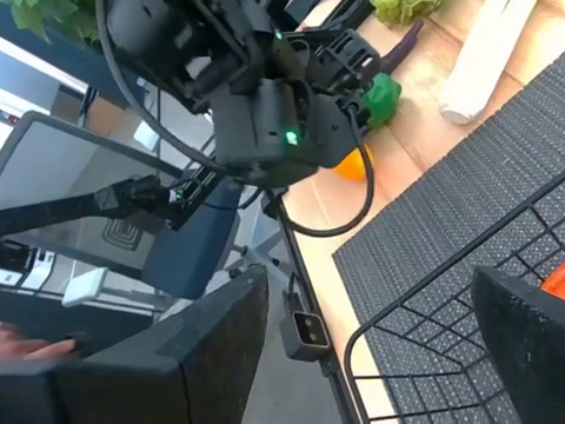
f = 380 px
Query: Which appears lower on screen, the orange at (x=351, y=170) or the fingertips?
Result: The fingertips are lower in the image.
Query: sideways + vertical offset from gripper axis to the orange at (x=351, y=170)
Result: Go 0.5 centimetres right and 6.5 centimetres down.
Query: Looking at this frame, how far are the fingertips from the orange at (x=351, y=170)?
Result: The orange at (x=351, y=170) is 39.4 centimetres away.
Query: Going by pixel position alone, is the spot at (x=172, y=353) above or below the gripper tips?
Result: In the photo, the spot at (x=172, y=353) is below the gripper tips.
